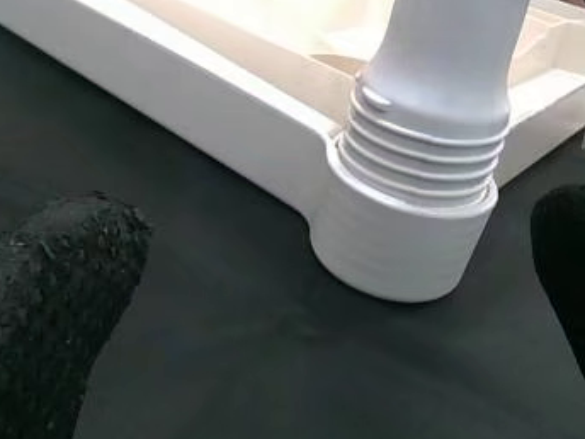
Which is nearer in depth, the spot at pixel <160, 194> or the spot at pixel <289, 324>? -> the spot at pixel <289, 324>
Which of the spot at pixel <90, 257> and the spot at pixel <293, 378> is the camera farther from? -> the spot at pixel <293, 378>
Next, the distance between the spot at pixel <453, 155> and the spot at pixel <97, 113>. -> roughly 6.8 in
